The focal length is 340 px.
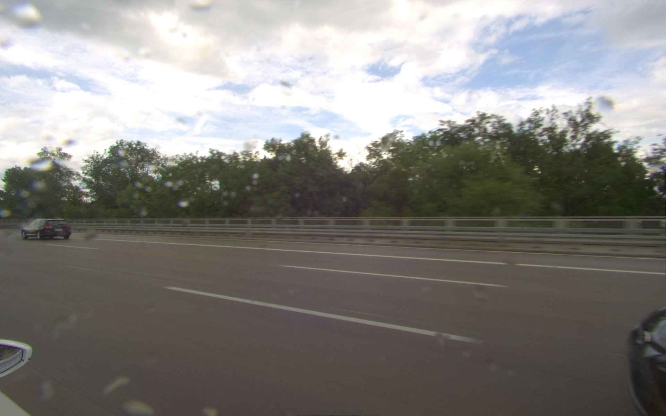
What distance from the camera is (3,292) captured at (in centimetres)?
690

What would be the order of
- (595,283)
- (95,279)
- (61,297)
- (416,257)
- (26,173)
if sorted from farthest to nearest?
(26,173)
(416,257)
(95,279)
(595,283)
(61,297)

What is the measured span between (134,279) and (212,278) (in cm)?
182

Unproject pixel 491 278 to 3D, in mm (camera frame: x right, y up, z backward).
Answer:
(3852, -1506, -8296)

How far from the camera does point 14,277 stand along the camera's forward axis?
8676mm

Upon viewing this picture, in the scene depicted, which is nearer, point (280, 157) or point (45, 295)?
point (45, 295)

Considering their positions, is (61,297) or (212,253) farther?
(212,253)

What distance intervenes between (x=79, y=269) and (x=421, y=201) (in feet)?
94.8

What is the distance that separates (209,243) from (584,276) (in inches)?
677

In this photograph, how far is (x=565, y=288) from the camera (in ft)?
23.4

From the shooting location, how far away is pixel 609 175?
40.1 meters

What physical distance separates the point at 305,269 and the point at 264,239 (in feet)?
42.4

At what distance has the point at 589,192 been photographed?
136 feet

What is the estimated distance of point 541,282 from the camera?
7.83 meters

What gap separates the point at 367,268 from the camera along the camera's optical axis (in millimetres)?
10024

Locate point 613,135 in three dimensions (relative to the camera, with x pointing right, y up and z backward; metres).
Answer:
(33.83, 9.17, -41.17)

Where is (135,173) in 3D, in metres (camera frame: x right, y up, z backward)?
(-40.88, 8.07, -70.46)

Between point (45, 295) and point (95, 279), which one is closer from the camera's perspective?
point (45, 295)

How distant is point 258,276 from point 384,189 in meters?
27.4

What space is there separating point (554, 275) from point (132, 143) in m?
88.8

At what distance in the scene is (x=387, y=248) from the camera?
1608 centimetres

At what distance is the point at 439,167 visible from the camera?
24.0 m

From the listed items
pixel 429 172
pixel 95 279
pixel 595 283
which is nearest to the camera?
pixel 595 283
